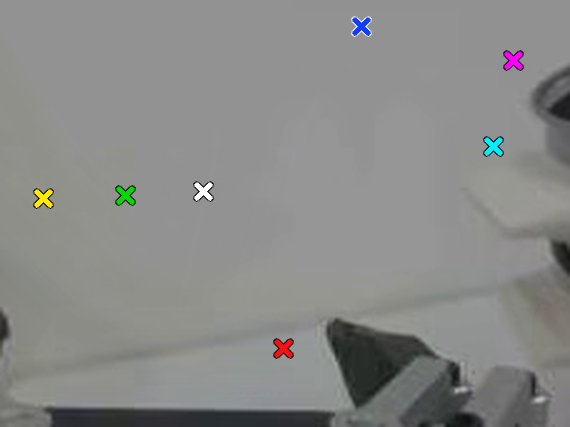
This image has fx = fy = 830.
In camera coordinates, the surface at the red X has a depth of 28.1 in.
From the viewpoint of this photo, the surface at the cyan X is 28.1 in away.
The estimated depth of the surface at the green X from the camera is 28.1 in.
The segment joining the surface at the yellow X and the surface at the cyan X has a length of 15.1 in.
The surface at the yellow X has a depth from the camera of 28.0 in.
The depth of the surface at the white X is 28.1 in.
